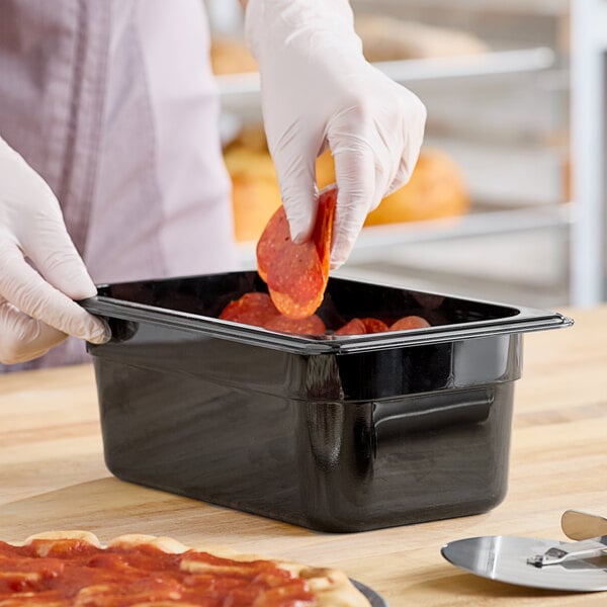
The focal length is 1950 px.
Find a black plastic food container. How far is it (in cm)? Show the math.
Location: (313, 402)
Endpoints: (98, 385), (511, 414)
Size in pixels = √((511 - 98)² + (414 - 385)²) = 414 px
Real size ≈ 22.5 cm
Depth = focal length · real size / size in pixels = 1950 · 22.5 / 414 = 106.0 cm
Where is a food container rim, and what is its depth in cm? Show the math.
Location: (330, 342)
Endpoints: (79, 301), (573, 322)
Size in pixels = √((573 - 79)² + (322 - 301)²) = 494 px
Real size ≈ 26.5 cm
Depth = focal length · real size / size in pixels = 1950 · 26.5 / 494 = 104.6 cm
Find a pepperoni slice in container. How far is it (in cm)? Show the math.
Location: (297, 260)
Endpoints: (284, 315), (323, 190)
Size in pixels = √((323 - 284)² + (315 - 190)²) = 131 px
Real size ≈ 7.6 cm
Depth = focal length · real size / size in pixels = 1950 · 7.6 / 131 = 113.1 cm
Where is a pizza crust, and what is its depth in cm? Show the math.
Location: (318, 579)
Endpoints: (11, 542), (369, 603)
Size in pixels = √((369 - 11)² + (603 - 542)²) = 363 px
Real size ≈ 17.4 cm
Depth = focal length · real size / size in pixels = 1950 · 17.4 / 363 = 93.5 cm
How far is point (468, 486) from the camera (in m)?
1.065
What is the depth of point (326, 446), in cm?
103.1
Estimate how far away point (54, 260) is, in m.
1.176
